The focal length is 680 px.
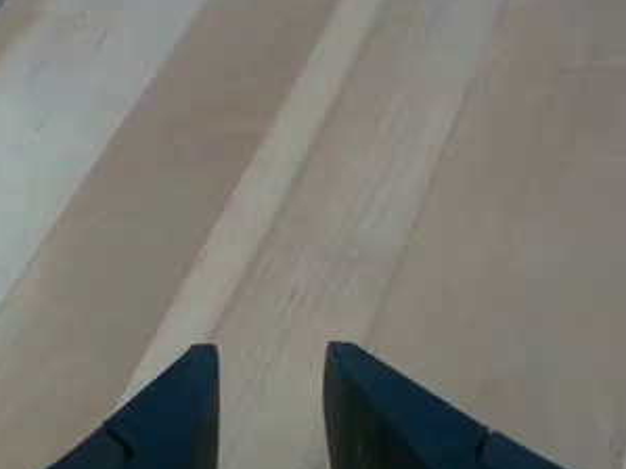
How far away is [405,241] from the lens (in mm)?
159

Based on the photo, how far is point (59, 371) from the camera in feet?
0.501

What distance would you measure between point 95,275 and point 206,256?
0.030m

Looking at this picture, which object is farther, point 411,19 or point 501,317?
point 411,19

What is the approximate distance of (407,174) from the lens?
0.171m

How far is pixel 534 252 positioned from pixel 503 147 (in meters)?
0.031

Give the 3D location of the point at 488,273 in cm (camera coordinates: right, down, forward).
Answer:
(3.6, 0.8, 15.0)

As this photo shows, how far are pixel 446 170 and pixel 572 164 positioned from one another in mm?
27

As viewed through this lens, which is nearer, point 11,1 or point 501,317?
point 501,317

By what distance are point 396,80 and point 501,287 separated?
2.78 inches

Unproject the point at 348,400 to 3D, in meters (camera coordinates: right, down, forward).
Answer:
(0.004, 0.021, 0.088)

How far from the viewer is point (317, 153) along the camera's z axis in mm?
180

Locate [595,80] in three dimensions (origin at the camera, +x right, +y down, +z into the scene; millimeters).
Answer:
(67, -37, 178)

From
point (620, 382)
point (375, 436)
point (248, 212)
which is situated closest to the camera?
point (375, 436)

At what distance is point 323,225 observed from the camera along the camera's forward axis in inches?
6.53

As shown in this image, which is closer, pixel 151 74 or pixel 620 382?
pixel 620 382

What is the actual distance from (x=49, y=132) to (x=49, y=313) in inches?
2.79

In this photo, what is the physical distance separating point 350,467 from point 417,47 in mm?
139

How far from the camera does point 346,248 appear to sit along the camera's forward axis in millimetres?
161

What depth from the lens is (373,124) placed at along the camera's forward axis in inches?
7.20

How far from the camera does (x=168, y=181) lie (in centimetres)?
18.5

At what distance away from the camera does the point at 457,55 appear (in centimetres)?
19.3

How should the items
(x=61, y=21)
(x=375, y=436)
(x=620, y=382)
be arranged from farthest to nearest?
(x=61, y=21) → (x=620, y=382) → (x=375, y=436)
